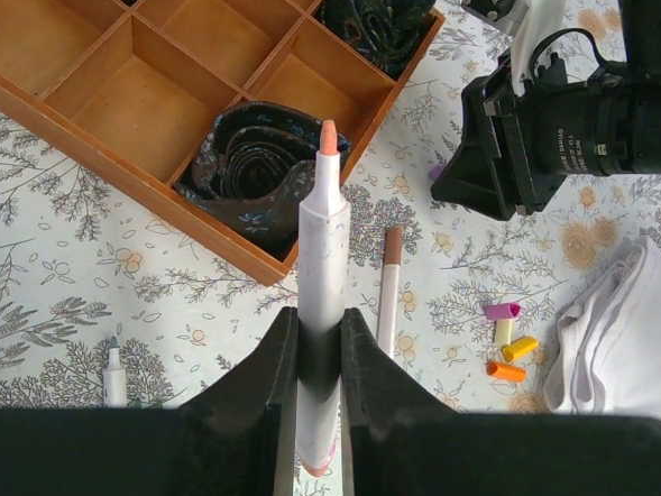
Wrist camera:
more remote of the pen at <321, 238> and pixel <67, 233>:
pixel <67, 233>
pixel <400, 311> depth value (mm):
379
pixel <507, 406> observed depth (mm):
395
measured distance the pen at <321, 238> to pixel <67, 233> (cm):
25.3
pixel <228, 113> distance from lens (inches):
11.3
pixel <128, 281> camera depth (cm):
31.2
